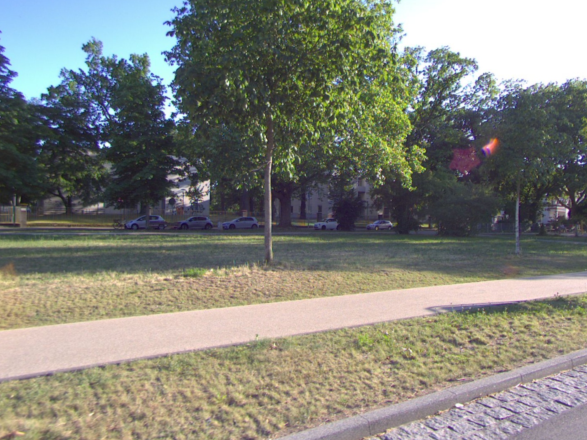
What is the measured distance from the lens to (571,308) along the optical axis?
700cm

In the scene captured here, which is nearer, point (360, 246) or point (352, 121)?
point (352, 121)

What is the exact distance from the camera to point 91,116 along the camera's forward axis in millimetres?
47890

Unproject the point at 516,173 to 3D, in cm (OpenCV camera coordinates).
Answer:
(896, -178, 1643)

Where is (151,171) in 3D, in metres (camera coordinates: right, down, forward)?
(-9.36, -3.08, 26.81)

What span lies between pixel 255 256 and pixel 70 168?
4283cm

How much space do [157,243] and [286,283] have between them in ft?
30.2

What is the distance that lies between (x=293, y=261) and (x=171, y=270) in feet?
9.00

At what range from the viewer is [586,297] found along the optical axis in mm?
8075

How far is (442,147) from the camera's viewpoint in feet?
138

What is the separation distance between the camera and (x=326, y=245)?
1633 cm

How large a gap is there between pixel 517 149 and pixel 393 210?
17.4m

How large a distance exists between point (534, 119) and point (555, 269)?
5.55m

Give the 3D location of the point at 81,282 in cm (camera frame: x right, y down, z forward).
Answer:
(-354, 100, 683)

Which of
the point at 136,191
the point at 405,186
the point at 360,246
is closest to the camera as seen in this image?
the point at 360,246

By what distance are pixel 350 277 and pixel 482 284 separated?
2.80m

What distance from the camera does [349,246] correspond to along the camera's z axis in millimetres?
15688

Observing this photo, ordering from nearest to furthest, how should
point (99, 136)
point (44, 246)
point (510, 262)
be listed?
point (510, 262) < point (44, 246) < point (99, 136)

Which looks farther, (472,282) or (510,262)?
(510,262)

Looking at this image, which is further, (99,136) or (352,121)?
(99,136)

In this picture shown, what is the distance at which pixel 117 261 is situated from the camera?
31.7 feet

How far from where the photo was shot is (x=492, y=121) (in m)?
14.0

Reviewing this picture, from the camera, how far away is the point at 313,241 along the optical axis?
1832cm
